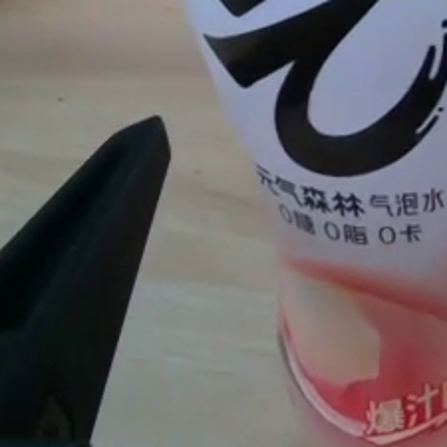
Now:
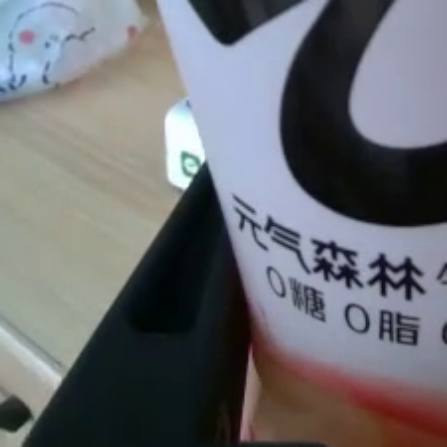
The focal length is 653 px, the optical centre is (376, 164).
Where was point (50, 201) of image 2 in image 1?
out of view
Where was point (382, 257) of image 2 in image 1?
moved
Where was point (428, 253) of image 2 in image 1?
moved
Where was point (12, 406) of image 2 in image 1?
out of view
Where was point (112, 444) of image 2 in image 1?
on the gripper
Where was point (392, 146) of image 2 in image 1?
moved
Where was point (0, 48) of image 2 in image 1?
out of view
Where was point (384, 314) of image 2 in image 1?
moved
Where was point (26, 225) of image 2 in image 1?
out of view
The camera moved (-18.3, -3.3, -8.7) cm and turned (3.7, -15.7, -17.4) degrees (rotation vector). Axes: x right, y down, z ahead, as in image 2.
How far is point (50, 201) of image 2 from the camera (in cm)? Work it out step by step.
Same point in image 1: out of view, so can't triangulate
Depth ≈ 42.6 cm
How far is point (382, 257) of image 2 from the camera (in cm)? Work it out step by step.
Same point in image 1: it moved, so can't triangulate
Depth ≈ 6.8 cm
